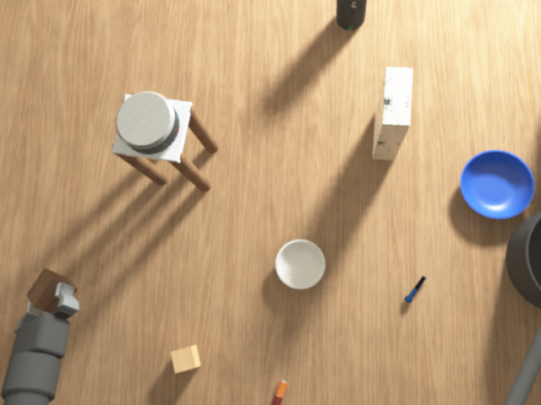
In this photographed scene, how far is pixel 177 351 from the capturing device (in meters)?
0.816

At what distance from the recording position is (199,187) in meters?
0.868

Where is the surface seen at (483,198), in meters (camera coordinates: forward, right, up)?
(0.839, 0.354, 0.006)

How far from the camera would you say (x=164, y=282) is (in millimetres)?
876

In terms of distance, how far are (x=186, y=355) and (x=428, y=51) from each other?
0.674 metres

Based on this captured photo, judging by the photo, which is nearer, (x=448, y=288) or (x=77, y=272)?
(x=448, y=288)

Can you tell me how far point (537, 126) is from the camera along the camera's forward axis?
85.7cm

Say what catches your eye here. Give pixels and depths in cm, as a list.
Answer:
- battery [280,392]: 80.4 cm
- box [392,113]: 71.2 cm

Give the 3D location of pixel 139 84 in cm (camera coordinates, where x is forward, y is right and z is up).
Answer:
(96.0, -24.9, 22.4)

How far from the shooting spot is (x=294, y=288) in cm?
82.4

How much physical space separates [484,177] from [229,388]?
1.807 ft

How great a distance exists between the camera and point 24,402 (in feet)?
2.192

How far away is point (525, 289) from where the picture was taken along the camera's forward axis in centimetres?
77.1

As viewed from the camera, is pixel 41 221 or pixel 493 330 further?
pixel 41 221

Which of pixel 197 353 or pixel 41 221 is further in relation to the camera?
pixel 41 221

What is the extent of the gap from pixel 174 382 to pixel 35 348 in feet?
0.776

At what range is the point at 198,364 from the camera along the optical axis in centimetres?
82.8

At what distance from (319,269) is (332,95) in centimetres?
31.5
